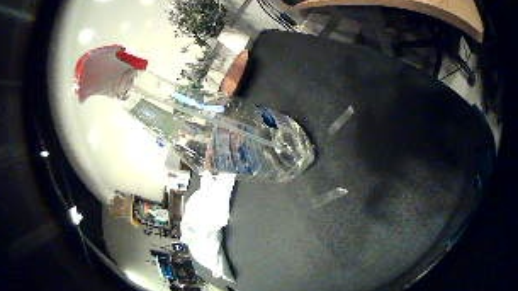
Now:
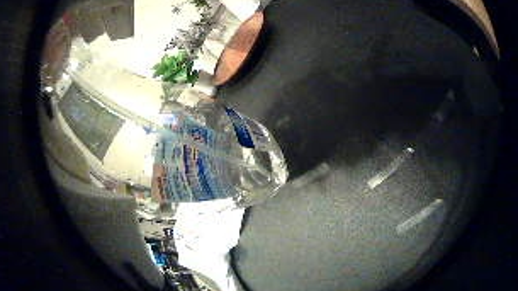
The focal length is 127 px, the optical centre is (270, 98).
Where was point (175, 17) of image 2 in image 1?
[183, 56]
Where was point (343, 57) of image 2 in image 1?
[287, 87]
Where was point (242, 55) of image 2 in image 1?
[235, 84]
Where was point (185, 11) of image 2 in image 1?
[190, 50]
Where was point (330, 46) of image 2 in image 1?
[282, 80]
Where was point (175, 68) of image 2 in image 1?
hidden
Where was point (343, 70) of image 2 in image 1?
[286, 96]
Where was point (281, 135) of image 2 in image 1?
hidden
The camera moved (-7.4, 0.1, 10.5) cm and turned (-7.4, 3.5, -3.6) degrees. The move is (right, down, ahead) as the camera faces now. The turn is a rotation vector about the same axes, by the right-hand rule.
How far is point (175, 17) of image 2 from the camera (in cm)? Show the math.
In image 1: (183, 56)
Lens distortion: too large to triangulate
Estimated depth ≈ 40.0 cm
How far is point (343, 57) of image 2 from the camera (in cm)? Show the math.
In image 1: (287, 87)
Lens distortion: too large to triangulate
Estimated depth ≈ 15.0 cm
